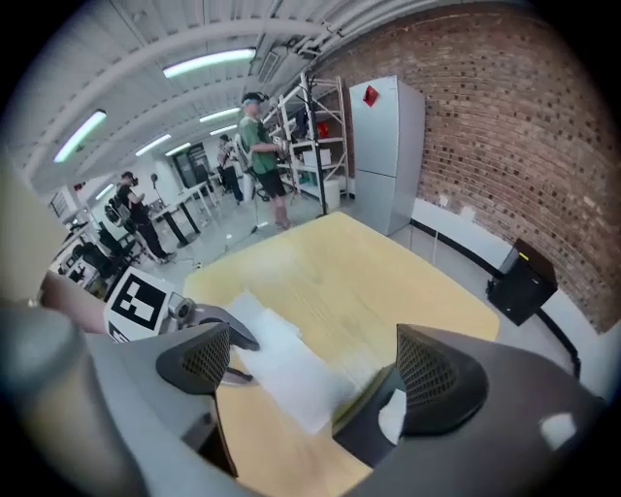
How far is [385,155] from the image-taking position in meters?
1.065

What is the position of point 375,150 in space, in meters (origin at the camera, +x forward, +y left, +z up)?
(1.127, -0.587, 0.946)

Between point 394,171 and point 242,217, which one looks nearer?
point 394,171

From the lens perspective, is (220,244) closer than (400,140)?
No

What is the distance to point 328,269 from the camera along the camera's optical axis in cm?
35.6

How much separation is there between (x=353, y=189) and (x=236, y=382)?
9.048 ft

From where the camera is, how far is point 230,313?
0.294 m

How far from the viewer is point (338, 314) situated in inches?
10.52

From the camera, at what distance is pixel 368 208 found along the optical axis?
157.4 cm

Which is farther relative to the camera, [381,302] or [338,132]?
[338,132]

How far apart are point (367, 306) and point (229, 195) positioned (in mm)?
5373

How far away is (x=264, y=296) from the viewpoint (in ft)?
1.048

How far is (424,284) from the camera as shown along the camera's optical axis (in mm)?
281

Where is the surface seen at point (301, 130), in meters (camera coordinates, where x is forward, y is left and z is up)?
(1.369, 0.111, 1.389)

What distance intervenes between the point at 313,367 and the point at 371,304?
0.157m

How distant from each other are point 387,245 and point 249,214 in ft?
9.546

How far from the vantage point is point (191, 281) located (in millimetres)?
382
